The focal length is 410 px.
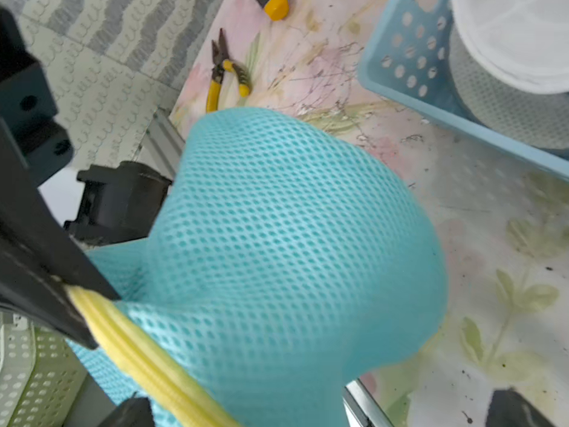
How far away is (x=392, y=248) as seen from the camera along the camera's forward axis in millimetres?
151

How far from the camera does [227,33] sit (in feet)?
1.974

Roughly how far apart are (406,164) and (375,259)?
0.201 meters

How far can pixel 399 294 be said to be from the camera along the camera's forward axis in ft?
0.506

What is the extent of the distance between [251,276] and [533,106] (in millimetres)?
219

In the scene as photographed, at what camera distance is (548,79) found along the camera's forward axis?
0.683ft

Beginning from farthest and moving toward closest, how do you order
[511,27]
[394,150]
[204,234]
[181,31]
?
[181,31]
[394,150]
[511,27]
[204,234]

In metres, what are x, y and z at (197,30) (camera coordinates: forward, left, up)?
(0.690, 0.146, 0.293)

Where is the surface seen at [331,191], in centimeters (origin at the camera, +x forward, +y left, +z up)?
(15.3, -1.9, 0.8)

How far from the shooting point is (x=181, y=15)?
666mm

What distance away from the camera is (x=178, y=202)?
15.3cm

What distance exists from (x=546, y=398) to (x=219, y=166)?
0.222 metres

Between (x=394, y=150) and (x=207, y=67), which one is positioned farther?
(x=207, y=67)

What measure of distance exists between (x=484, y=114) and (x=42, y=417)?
28.18 inches

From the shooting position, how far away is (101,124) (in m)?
0.696

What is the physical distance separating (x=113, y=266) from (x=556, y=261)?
241mm

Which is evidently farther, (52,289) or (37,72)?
(37,72)

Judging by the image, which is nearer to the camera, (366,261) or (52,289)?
(52,289)

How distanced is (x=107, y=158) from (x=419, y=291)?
0.685m

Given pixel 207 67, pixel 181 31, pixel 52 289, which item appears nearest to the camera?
pixel 52 289

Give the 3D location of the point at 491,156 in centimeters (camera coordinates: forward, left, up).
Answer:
(27.6, -14.8, 3.8)

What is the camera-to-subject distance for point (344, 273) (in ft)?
0.455

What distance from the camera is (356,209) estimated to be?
0.496ft
